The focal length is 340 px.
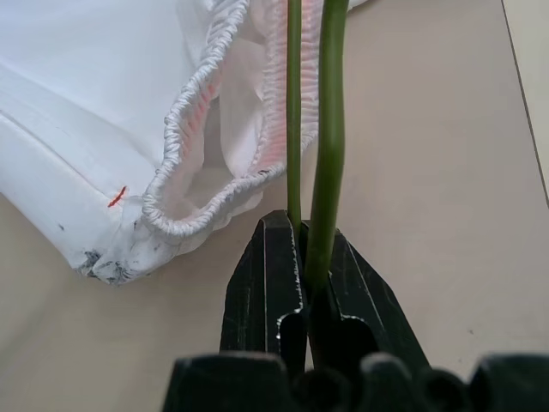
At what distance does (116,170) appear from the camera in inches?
5.11

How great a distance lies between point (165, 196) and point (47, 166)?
0.061 m

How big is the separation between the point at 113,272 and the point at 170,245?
23 millimetres

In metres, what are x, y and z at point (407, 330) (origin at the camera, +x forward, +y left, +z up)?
(0.059, -0.024, -0.022)

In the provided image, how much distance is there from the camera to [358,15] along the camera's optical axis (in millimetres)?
206

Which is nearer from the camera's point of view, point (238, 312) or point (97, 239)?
point (238, 312)

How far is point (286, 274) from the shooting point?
0.212ft

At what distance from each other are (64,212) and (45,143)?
0.102 ft

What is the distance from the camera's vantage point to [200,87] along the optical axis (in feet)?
0.315

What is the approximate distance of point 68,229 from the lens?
11.2 centimetres

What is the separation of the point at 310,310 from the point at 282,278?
0.010m

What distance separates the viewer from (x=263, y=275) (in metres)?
0.065

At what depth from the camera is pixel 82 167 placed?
126mm

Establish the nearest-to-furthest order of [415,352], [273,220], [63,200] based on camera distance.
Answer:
[415,352] < [273,220] < [63,200]

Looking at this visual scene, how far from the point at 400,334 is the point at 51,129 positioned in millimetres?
141

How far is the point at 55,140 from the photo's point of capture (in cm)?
13.0

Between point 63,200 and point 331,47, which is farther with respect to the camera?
point 63,200

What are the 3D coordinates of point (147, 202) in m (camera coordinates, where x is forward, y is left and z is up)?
(0.084, 0.031, 0.000)

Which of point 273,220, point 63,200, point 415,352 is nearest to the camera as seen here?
point 415,352

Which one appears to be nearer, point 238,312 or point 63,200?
point 238,312

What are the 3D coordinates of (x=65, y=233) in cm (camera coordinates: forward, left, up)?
(11.2, 6.8, -1.0)

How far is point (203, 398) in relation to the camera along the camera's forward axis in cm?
4.7
